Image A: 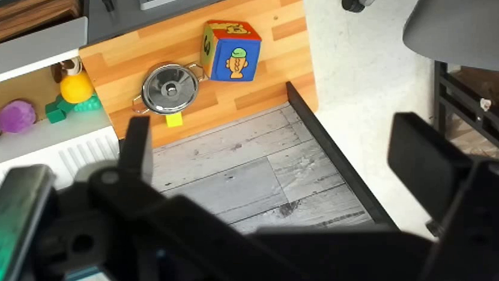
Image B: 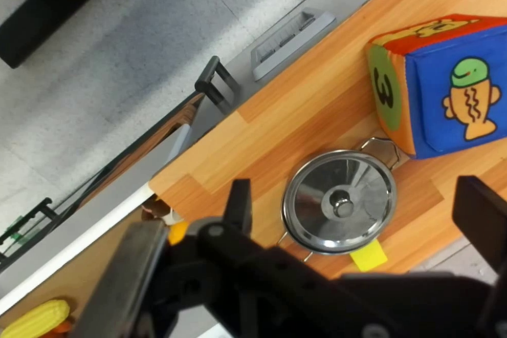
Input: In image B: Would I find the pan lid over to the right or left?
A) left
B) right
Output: B)
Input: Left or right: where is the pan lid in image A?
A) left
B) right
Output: A)
